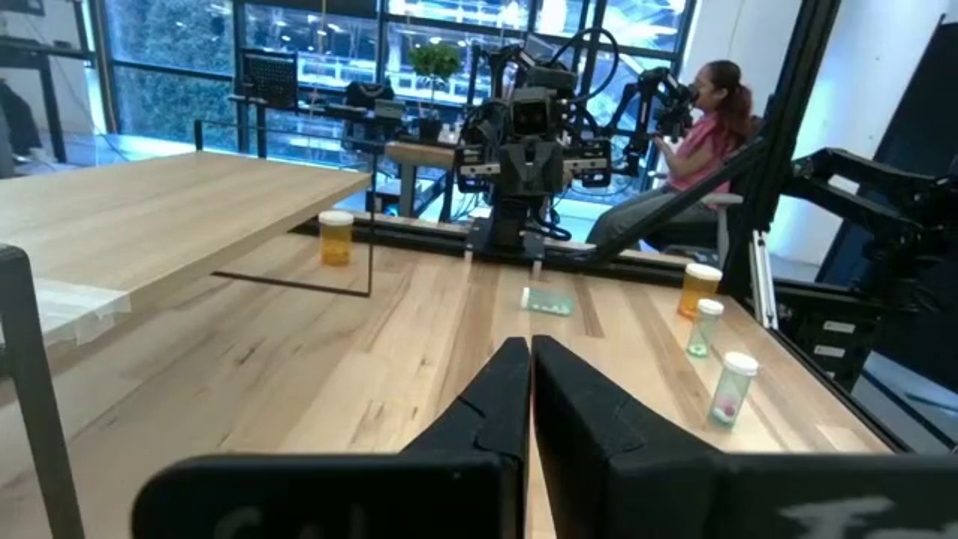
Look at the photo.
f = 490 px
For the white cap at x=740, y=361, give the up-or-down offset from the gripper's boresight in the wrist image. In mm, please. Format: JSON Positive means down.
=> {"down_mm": 153}
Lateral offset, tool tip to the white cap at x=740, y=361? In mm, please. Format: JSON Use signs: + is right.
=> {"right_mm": 206}
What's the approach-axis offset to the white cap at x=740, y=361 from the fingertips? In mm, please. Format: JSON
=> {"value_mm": 262}
